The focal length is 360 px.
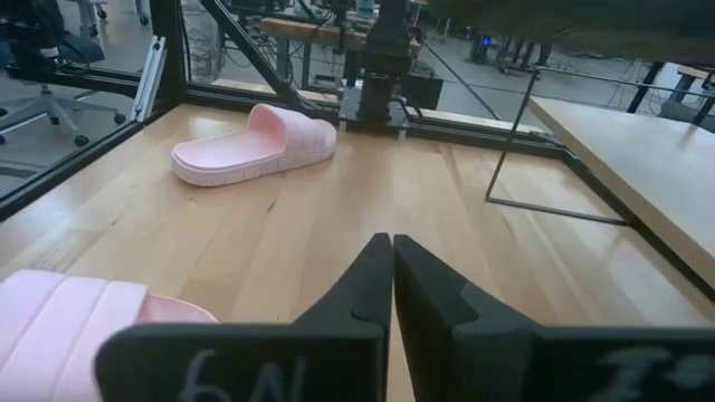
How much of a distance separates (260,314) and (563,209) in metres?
0.43

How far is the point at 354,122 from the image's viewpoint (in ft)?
2.08

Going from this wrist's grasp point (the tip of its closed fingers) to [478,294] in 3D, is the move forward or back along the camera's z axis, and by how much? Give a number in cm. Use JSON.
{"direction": "back", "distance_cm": 3.8}

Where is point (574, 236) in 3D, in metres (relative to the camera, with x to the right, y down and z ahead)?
(0.273, 0.045, 0.452)

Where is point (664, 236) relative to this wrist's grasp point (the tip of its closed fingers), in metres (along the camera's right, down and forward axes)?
(0.161, 0.002, 0.092)

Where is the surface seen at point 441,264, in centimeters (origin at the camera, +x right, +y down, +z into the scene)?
(2.0, 1.5, 8.6)

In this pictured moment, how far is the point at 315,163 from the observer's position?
52.1cm

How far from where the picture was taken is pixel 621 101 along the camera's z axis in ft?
12.32

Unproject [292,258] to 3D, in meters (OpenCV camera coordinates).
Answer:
(-0.061, 0.055, 0.345)

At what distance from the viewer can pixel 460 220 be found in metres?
0.45

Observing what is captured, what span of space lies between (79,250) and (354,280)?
33.8cm

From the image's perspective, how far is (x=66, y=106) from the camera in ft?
7.67

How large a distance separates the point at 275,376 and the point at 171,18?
26.95 inches

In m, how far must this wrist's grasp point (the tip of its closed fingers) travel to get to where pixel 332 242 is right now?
0.27

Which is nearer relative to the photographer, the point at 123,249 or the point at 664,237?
the point at 664,237

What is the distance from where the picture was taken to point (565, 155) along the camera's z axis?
2.181 feet

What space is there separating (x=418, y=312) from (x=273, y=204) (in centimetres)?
35.5

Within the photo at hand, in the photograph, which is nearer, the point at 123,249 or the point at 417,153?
the point at 123,249

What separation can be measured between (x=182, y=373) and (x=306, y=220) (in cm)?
36.7

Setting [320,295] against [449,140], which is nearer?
[320,295]

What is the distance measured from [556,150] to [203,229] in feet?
2.03

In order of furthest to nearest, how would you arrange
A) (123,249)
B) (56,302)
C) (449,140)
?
(449,140), (123,249), (56,302)

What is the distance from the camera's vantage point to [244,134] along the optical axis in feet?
1.62

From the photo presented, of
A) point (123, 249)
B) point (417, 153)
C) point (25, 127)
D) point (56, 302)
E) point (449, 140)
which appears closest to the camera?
point (56, 302)

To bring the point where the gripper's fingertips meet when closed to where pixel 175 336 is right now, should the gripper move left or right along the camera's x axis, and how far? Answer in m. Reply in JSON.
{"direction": "left", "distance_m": 0.028}

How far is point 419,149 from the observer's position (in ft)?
2.05

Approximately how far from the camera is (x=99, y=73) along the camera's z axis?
65.7 cm
